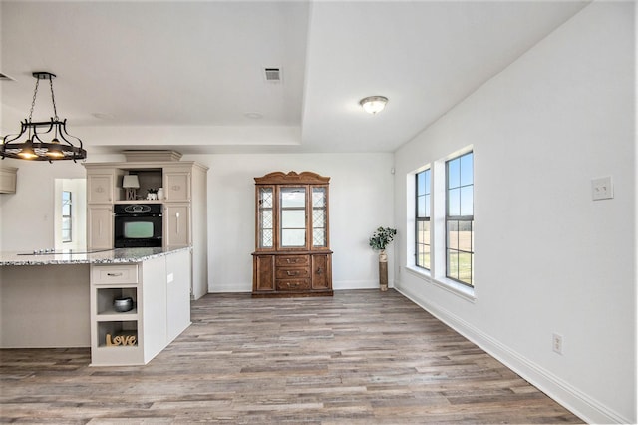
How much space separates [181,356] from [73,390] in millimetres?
777

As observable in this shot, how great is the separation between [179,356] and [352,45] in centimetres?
288

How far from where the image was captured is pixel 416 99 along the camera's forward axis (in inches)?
130

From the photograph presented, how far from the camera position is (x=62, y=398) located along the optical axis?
2246 mm

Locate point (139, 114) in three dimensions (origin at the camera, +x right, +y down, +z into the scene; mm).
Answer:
(-2388, -1303, 4410)

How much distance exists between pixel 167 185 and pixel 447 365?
14.5 ft

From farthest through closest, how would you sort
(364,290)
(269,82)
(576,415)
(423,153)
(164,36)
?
(364,290), (423,153), (269,82), (164,36), (576,415)

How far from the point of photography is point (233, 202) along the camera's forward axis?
18.6 feet

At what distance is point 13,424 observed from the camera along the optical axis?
1.96 m

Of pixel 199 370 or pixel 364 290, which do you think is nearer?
pixel 199 370

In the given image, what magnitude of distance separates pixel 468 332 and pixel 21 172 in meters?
7.18

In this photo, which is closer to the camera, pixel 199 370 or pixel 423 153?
pixel 199 370

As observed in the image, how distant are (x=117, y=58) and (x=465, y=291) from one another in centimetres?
390

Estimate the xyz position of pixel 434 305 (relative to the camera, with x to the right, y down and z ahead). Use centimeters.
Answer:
(141, 114, 407)

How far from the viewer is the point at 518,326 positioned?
251cm

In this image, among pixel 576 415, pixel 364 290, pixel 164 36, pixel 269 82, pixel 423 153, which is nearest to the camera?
pixel 576 415

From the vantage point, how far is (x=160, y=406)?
2133 millimetres

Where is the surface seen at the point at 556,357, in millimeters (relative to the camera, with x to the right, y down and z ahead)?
(1533, 935, 2143)

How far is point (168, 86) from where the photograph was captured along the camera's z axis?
11.5 ft

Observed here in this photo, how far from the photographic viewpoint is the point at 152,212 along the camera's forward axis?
510 cm

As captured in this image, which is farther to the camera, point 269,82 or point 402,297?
point 402,297

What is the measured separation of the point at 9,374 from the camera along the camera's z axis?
2.60 m

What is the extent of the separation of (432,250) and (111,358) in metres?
3.53
